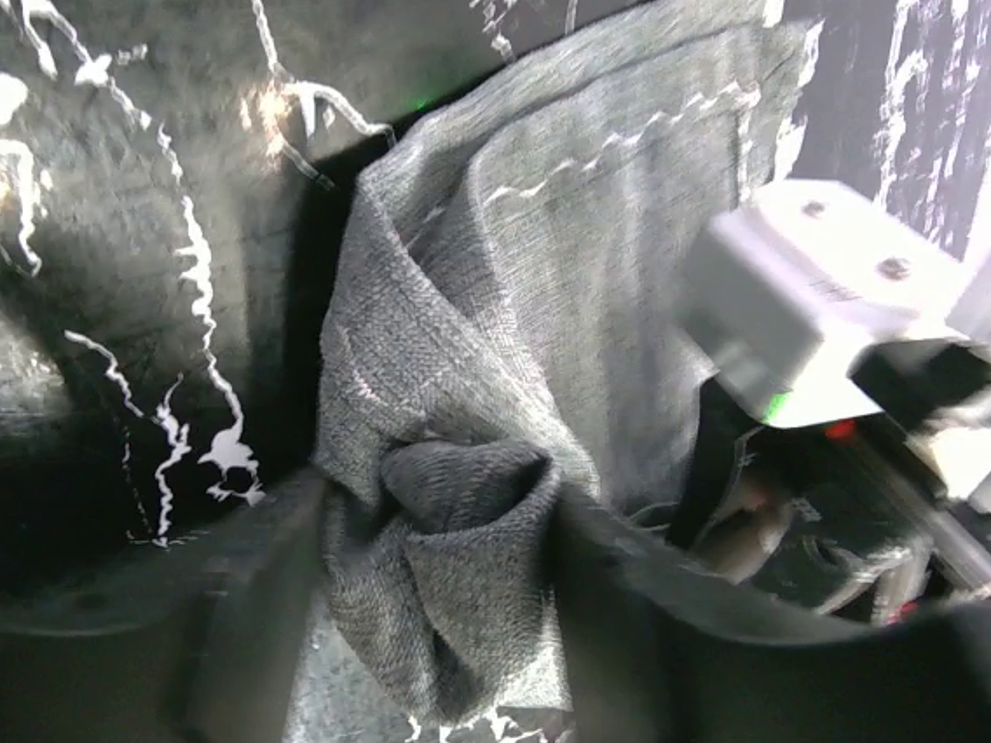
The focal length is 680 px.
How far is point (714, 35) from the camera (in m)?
0.212
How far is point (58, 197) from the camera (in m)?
0.103
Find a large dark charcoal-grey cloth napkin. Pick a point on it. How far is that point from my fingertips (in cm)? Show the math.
Where the fingertips would meet: pixel (428, 485), depth ≈ 14.9 cm
Large dark charcoal-grey cloth napkin: pixel (506, 356), depth ≈ 13.2 cm
Ahead = object depth - fingertip depth = 13.2 - 14.9 = -1.7 cm
Right of the fingertips ≈ 1.5 cm
Down from the fingertips ≈ -2.7 cm
Straight-line distance = √(ahead² + right² + down²) = √((-1.7)² + 1.5² + (-2.7)²) = 3.5 cm
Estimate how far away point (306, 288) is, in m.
0.137
